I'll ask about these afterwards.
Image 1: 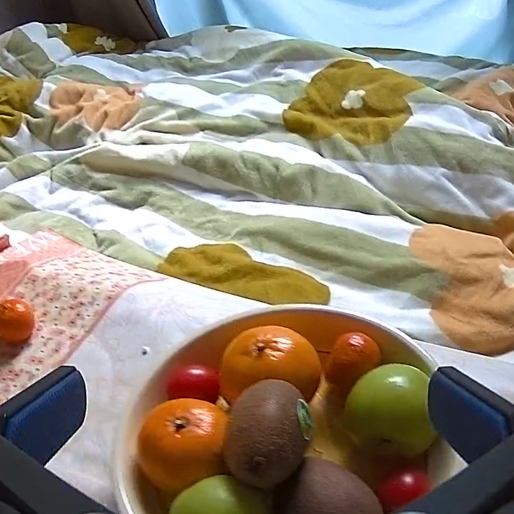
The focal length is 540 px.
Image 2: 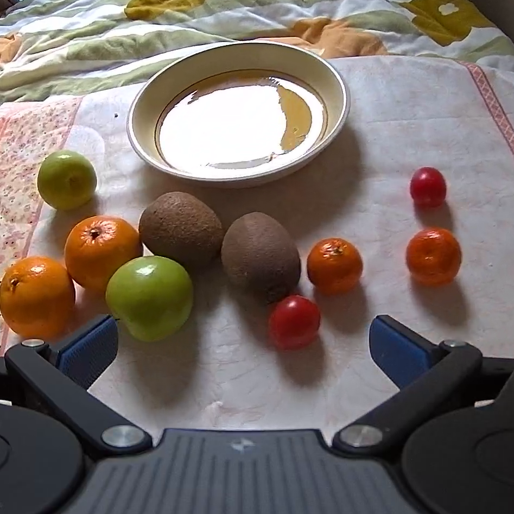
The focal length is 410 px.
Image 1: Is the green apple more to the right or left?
Right.
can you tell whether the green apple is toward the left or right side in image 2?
Left.
